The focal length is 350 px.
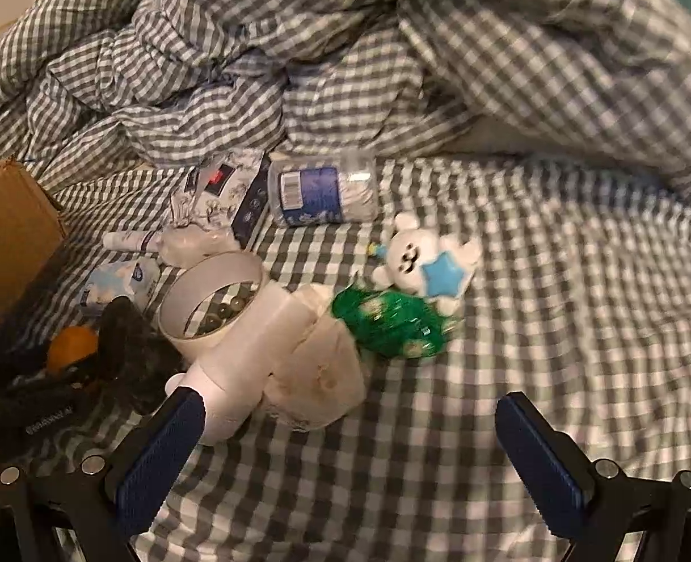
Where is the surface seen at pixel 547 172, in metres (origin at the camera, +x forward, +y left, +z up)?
(0.282, -0.191, 0.104)

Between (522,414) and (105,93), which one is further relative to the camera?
(105,93)

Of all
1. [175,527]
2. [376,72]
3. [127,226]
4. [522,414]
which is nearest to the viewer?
[522,414]

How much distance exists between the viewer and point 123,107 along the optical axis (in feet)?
1.323

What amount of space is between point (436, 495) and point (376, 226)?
8.47 inches

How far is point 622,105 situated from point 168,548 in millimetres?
385

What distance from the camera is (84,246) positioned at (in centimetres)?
33.2

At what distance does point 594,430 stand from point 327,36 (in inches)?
15.52

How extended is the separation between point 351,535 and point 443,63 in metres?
0.347

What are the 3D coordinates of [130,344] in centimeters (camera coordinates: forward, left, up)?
(19.1, 13.8, -3.9)

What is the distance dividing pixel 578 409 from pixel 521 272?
0.392 feet

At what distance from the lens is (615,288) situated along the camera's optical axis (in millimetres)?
223

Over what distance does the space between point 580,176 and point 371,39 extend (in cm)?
25.0

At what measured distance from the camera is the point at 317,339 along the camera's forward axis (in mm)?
179

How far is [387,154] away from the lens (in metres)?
0.347

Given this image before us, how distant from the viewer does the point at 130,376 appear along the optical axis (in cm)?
18.3

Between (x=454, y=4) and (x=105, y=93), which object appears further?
(x=105, y=93)

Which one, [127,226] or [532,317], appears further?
[127,226]

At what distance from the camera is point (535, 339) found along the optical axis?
8.09 inches

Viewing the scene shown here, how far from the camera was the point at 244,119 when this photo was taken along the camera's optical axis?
376 mm

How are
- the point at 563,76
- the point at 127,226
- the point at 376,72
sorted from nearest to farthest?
the point at 563,76
the point at 376,72
the point at 127,226

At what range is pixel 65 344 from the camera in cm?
19.4

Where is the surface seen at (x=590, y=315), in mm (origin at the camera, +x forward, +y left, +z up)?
(213, -181, -25)
